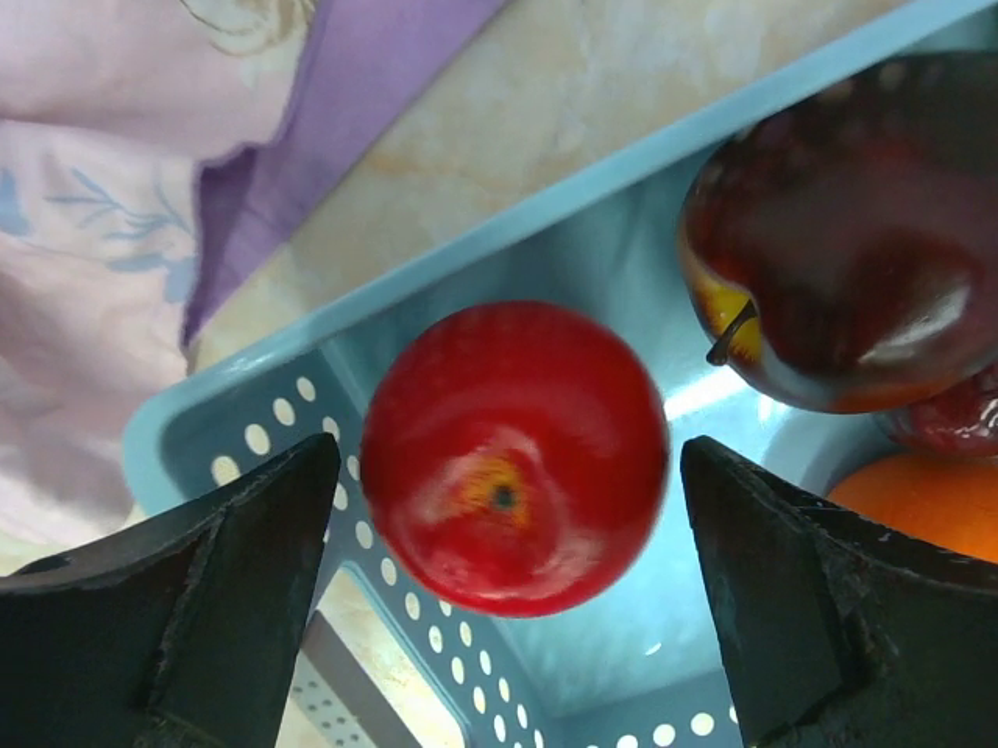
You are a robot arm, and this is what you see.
Operator: A lid slides in horizontally and hides the glossy red apple at pixel <515, 444> only after hiding the large dark red apple at pixel <839, 226>. From which side of the image does it enter: left or right?
[a] left [b] right
Robot: b
Operator: Is the strip of image to the left of the orange toy fruit at pixel <937, 499> narrower than the strip to its right?
[a] no [b] yes
Robot: a
Operator: If the image is covered over from the top downward, is the large dark red apple at pixel <839, 226> hidden before the glossy red apple at pixel <515, 444>?
[a] no [b] yes
Robot: b
Operator: To drag the orange toy fruit at pixel <937, 499> toward the centre of the photo, which way should it be pulled, left or right?
[a] right [b] left
Robot: b
Operator: Leave the leftmost of the two items and take the other. Which one gets taken, the large dark red apple at pixel <839, 226> or the glossy red apple at pixel <515, 444>?
[a] the glossy red apple [b] the large dark red apple
Robot: b
